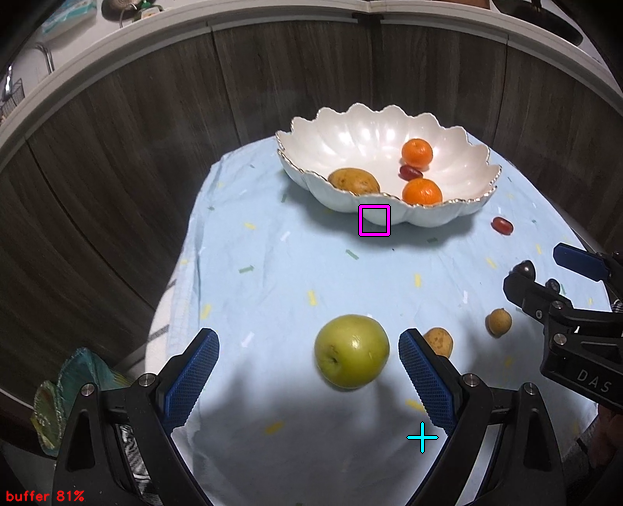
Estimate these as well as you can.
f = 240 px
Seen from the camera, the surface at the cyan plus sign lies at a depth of 117 mm.
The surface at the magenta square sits 204 mm from the camera.
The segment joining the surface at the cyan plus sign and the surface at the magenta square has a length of 180 mm.
